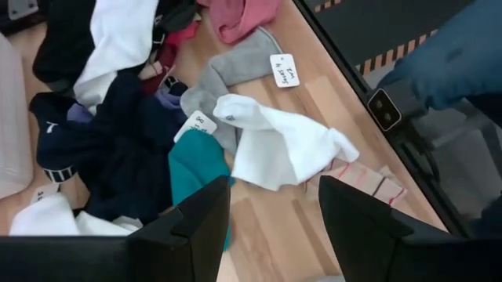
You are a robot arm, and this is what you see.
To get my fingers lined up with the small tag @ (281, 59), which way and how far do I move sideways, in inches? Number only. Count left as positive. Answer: -1.1
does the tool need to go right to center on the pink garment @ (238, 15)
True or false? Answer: false
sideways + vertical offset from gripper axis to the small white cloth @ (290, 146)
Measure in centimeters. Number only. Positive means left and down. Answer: -2.9, 4.1
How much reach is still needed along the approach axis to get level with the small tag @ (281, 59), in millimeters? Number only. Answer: 277
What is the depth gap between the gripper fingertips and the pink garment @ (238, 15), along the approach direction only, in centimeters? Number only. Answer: 33.5
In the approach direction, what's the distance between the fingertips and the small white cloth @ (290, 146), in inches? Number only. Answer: 6.3
